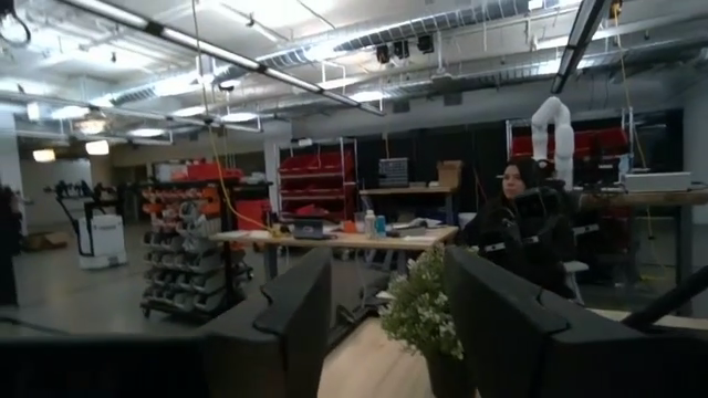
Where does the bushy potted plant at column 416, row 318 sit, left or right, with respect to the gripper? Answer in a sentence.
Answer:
That's right.
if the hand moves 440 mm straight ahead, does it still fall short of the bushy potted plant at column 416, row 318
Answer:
no
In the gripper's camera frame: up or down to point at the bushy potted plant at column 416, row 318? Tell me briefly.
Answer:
Down, in its own frame.
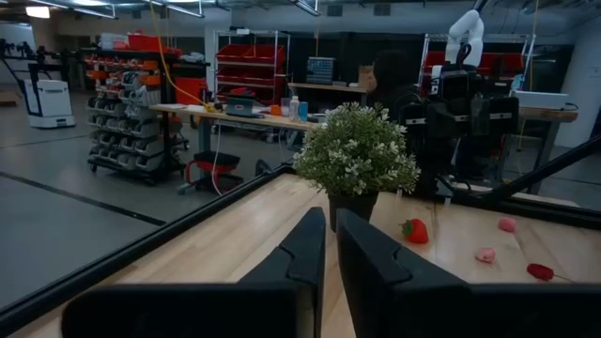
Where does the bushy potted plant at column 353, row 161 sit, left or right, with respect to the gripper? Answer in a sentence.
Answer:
That's right.
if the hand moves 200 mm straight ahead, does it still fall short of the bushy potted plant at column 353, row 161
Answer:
yes
